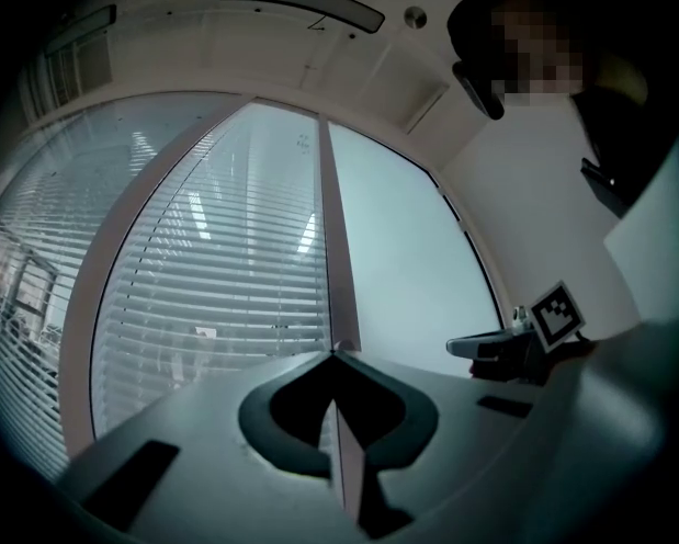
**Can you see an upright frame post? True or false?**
True.

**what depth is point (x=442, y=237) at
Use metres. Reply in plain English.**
Estimated at 0.675 meters.

